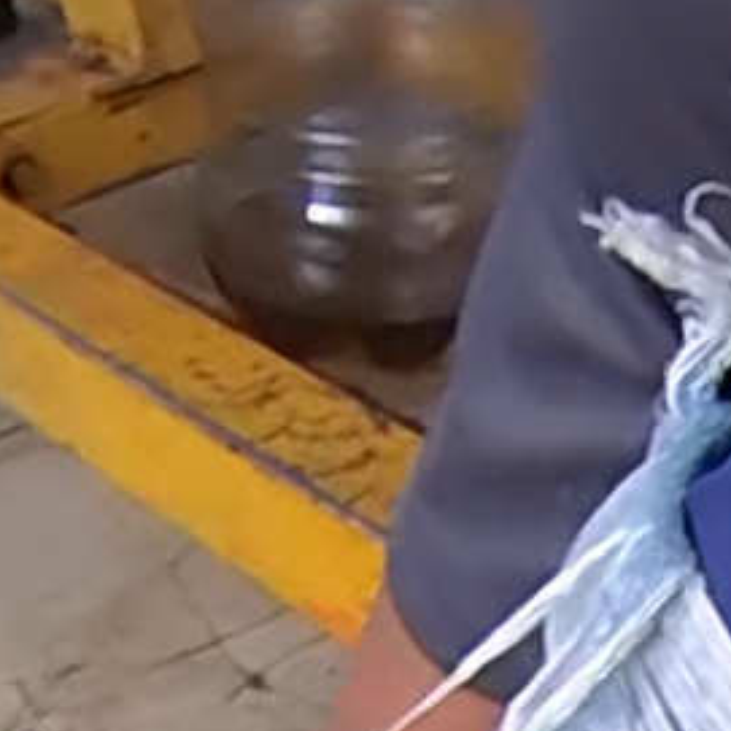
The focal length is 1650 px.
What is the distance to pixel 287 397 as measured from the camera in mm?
793

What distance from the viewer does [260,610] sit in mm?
921

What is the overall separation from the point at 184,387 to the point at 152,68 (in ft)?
1.287

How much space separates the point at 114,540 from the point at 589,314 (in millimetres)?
711

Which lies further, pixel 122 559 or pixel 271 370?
pixel 122 559

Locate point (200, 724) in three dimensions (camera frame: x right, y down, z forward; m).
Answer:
(-0.081, 0.178, 0.850)

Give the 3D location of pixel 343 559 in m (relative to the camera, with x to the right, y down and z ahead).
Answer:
(-0.009, 0.084, 0.728)

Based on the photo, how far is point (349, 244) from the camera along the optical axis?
1.124 m

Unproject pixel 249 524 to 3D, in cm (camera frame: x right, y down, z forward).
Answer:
(-5.3, 7.3, 77.7)

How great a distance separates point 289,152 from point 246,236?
0.086 meters

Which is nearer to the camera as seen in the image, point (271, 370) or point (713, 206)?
point (713, 206)

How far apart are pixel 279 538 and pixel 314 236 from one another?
0.385 m

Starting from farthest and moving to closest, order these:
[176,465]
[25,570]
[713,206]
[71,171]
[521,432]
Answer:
[71,171] > [25,570] > [176,465] > [521,432] > [713,206]

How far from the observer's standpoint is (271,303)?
1.182 metres

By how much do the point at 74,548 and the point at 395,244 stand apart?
1.068ft

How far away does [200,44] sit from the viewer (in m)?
1.109

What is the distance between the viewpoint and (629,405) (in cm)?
29.0

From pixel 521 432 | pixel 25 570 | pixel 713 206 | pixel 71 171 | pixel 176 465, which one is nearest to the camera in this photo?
pixel 713 206

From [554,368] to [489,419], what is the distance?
0.021m

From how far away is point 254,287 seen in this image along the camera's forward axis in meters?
1.180

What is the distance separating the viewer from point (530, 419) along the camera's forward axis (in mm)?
313

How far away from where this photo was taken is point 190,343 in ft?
2.731

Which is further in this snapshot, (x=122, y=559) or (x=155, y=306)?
(x=122, y=559)
